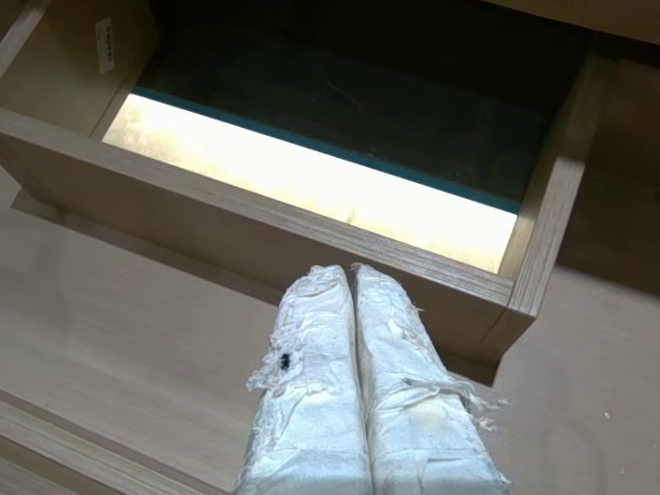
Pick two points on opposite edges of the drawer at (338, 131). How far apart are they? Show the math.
Actual size ~ 40.9 cm
Opposite edges: (22, 13), (567, 217)
Size in the image = sqrt((567 - 22)**2 + (217 - 13)**2) = 582 px
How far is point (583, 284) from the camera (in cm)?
47.2
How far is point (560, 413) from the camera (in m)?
0.44
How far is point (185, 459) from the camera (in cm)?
45.3
